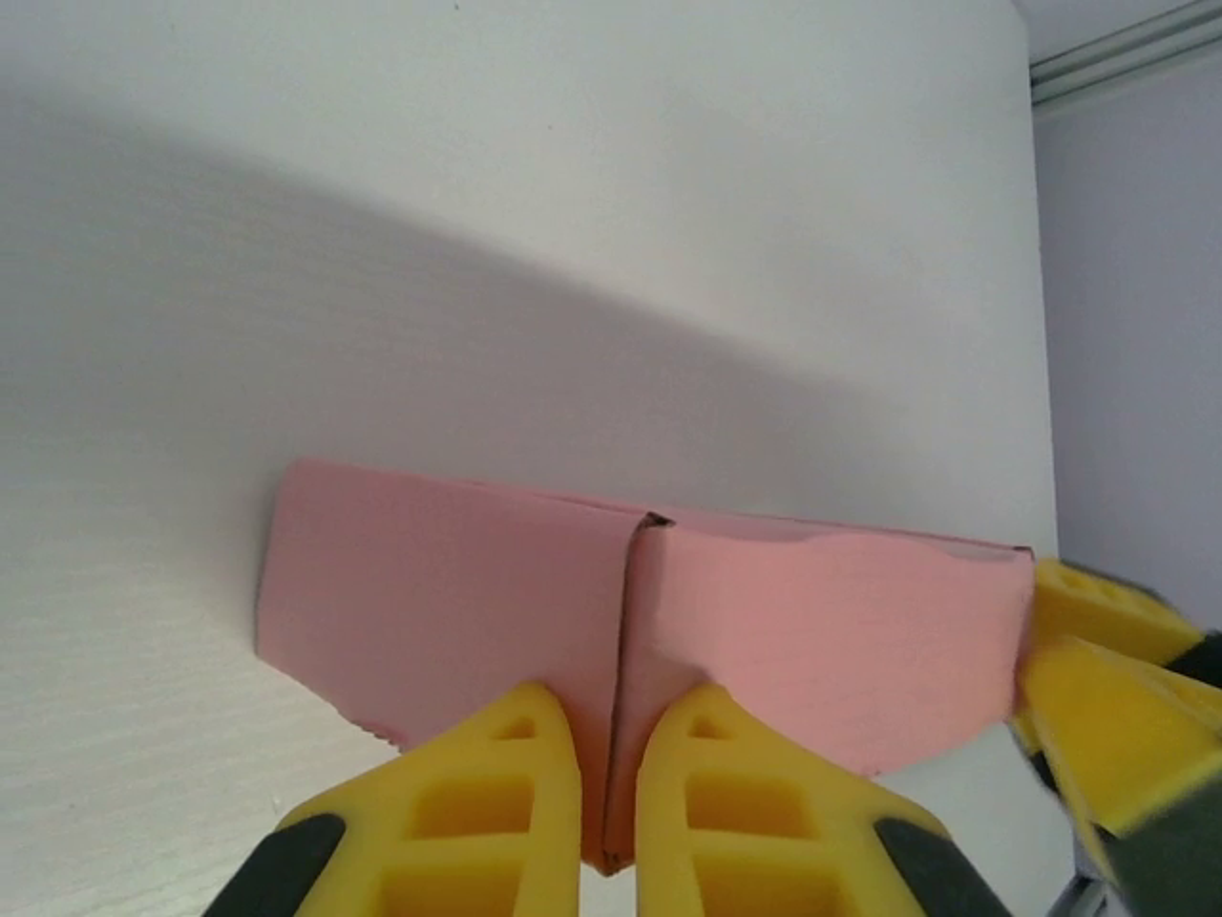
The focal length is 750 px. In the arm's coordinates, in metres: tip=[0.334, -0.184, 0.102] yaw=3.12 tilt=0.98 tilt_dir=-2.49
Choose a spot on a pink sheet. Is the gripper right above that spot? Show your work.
Pink sheet: at (417, 597)
Spot straight below the gripper: (368, 672)
Error right in the picture ≈ -0.005 m (measured in the arm's xy plane; from this camera angle, the point appears right of the landing spot)
Error up in the picture ≈ 0.015 m
Picture right, in the arm's axes = (cos(yaw), sin(yaw)) = (cos(3.12), sin(3.12)) = (-1.000, 0.022)
Picture up, in the arm's axes = (-sin(yaw), cos(yaw)) = (-0.022, -1.000)
Move = error right × picture right + error up × picture up = -0.005 × (-1.000, 0.022) + 0.015 × (-0.022, -1.000) = (0.005, -0.015) m
Goal = tip + move = (0.334, -0.184) + (0.005, -0.015) = (0.339, -0.199) m
Distance to move = √(0.005² + (-0.015)²) = 0.016 m
Lined up (within 0.02 m)? 0.016 < 0.02, so yes
